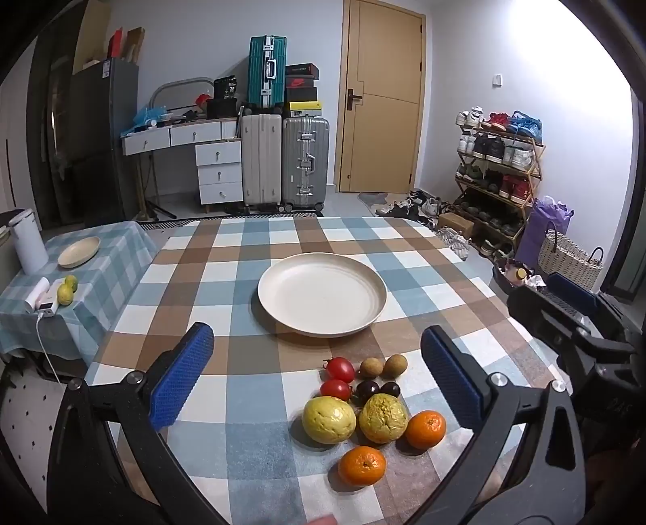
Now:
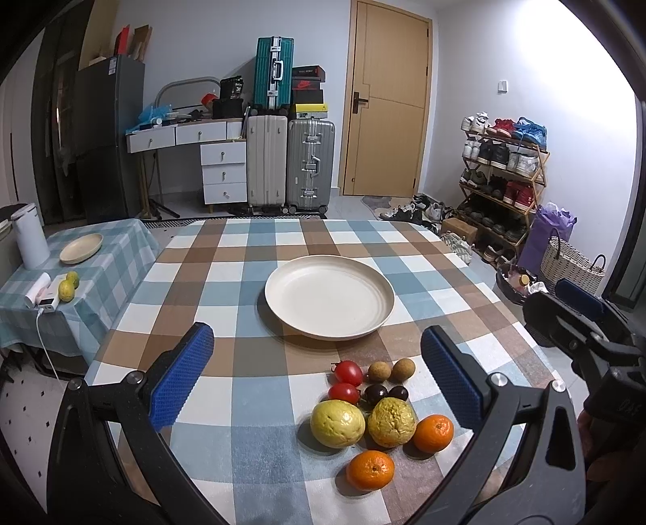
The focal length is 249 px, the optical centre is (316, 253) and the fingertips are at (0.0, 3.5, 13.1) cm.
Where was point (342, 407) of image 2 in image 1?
[332, 403]
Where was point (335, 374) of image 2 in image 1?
[327, 371]
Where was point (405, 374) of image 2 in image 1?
[397, 370]
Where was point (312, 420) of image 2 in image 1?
[304, 417]
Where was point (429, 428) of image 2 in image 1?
[420, 424]
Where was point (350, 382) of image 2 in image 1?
[342, 378]
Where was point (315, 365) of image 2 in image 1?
[308, 362]
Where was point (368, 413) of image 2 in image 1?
[360, 409]
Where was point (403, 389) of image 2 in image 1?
[394, 385]
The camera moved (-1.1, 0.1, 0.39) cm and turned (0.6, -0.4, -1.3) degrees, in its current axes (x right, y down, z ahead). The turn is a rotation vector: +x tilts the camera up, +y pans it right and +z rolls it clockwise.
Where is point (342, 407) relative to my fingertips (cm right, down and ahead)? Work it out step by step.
Match in image 1: (332, 403)
Lens distortion: too large to triangulate
Estimated depth ≈ 20.7 cm
Right of the camera ≈ 2.5 cm
Down from the camera ≈ 14.9 cm
From the fingertips = (right, down, depth) − fingertips = (2.5, 14.9, 20.7) − (0.0, 3.5, 13.1) = (2.5, 11.4, 7.6) cm
Between the fingers? no
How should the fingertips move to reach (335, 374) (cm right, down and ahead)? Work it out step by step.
Match in image 1: (327, 371)
Lens distortion: small
Without the rotation = (327, 371) rotated by (-0.6, 0.4, 1.3) degrees = (326, 374)
Disparity in x = 326 − 335 = -9 px, too small to triangulate
Estimated depth ≈ 28.2 cm
Right of the camera ≈ 2.3 cm
Down from the camera ≈ 15.1 cm
From the fingertips = (right, down, depth) − fingertips = (2.3, 15.1, 28.2) − (0.0, 3.5, 13.1) = (2.3, 11.6, 15.1) cm
Between the fingers? no
